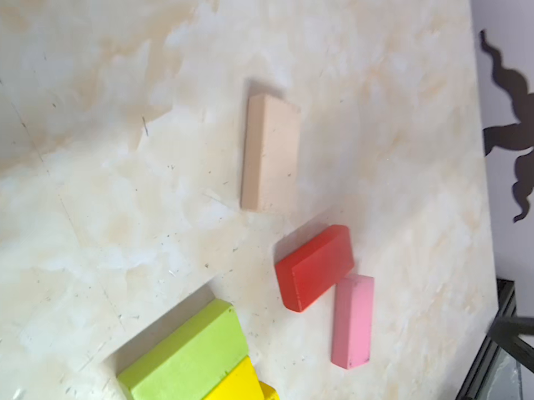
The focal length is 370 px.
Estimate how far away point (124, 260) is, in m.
0.163
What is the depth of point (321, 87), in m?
0.247
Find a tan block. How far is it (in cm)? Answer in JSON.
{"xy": [271, 146], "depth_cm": 21.1}
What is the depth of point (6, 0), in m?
0.128
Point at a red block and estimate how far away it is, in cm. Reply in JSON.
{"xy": [312, 269], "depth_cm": 23.4}
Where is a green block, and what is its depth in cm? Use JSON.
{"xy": [190, 361], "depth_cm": 17.4}
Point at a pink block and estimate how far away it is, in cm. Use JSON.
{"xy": [353, 318], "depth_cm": 26.9}
